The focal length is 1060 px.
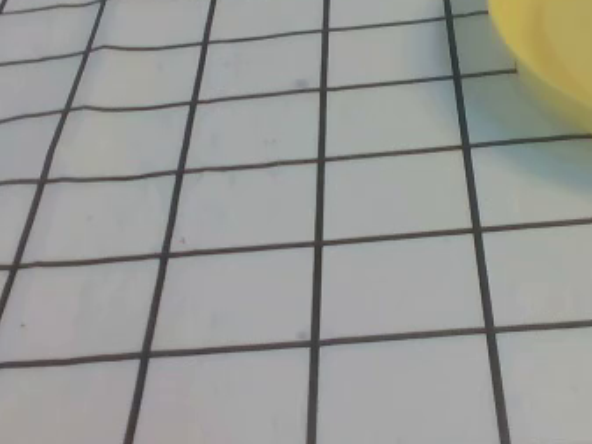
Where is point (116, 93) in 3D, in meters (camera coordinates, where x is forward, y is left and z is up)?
(0.399, 0.067, 0.048)

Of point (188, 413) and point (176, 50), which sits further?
point (176, 50)

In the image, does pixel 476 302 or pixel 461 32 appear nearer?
pixel 476 302

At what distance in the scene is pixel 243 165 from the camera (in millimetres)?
357

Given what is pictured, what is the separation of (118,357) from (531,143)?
0.147 metres

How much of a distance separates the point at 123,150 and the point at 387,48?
10.5cm

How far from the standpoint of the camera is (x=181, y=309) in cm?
31.3

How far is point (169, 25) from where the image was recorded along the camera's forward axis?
0.429 m

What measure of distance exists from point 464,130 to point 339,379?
10.8cm

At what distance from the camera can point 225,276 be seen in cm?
32.0

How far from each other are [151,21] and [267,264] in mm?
155

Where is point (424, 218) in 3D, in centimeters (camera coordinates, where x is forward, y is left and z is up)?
(32.4, -3.9, 0.1)

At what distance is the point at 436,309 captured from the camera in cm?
29.7

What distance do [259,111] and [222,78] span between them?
0.028m

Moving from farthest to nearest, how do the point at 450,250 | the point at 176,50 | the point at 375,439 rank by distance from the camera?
the point at 176,50 → the point at 450,250 → the point at 375,439

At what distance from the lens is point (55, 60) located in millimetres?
422

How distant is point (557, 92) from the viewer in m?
0.336

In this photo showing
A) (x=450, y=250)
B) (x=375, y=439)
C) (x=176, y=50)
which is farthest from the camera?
(x=176, y=50)

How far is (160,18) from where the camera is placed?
1.420 ft

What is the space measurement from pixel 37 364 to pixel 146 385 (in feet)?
0.115

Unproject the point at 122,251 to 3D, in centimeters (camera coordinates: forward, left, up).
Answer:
(33.5, 5.5, -0.9)

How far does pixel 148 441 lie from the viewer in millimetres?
282

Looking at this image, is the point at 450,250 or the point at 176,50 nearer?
the point at 450,250
